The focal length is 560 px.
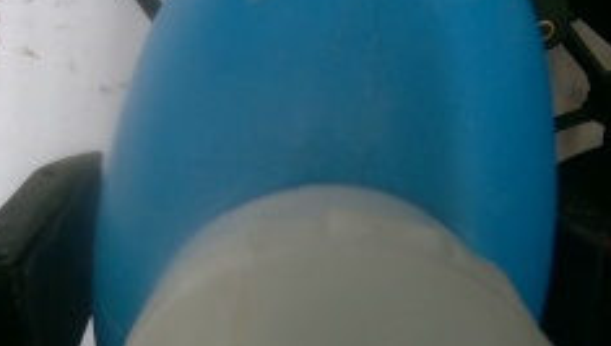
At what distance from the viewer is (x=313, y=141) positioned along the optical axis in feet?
0.245

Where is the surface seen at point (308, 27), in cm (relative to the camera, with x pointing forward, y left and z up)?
(7.6, 0.0, 2.0)

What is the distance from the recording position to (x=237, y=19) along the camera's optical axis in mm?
76

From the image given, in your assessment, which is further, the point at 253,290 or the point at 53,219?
the point at 53,219

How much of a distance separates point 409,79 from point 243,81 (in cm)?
2.2

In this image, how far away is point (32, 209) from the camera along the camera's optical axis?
0.082m

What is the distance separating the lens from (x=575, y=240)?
0.295 feet

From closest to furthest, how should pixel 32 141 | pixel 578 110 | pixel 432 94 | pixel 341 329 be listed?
pixel 341 329 → pixel 432 94 → pixel 32 141 → pixel 578 110

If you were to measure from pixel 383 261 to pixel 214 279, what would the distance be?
0.018m

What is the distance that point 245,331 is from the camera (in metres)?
0.055

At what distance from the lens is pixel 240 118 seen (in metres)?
0.075

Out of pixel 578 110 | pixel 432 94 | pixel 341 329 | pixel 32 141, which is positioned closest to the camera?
pixel 341 329

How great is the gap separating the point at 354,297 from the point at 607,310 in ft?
0.147

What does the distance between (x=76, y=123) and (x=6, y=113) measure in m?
0.039

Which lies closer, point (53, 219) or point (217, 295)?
point (217, 295)

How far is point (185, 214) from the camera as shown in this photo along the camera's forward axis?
7.5cm

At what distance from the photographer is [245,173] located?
0.244 ft

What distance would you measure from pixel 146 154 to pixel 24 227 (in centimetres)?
2.1

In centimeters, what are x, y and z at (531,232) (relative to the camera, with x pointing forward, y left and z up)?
(8.3, -3.1, -0.8)

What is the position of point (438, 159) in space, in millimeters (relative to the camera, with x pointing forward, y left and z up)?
(76, -17, 2)

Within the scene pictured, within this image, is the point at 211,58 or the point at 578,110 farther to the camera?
the point at 578,110

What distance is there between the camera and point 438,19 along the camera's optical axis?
7.8 cm
